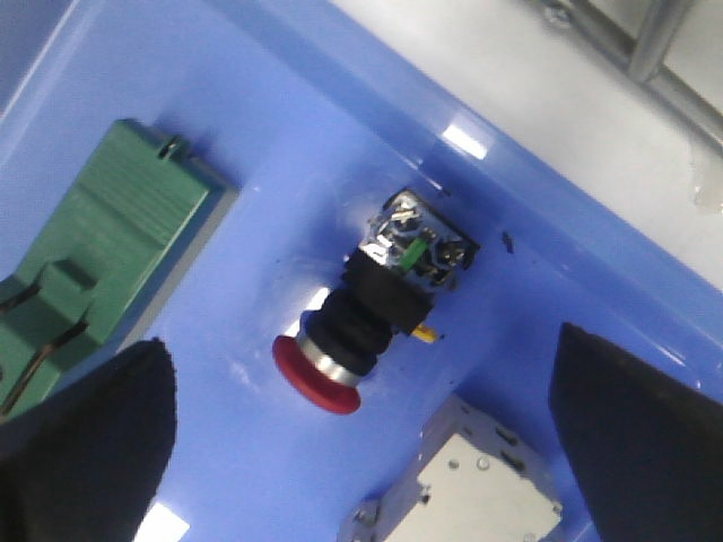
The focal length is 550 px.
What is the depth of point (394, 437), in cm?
22.1
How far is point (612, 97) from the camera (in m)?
0.205
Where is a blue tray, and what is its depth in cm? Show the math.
Pixel: (312, 117)
Edges: (361, 29), (361, 499)
Size in the image = 499 - 29 = 470 px
True size ≈ 17.9 cm
Depth = focal length · true size / size in the image = 550 · 17.9 / 470 = 20.9 cm
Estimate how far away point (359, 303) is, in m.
0.193
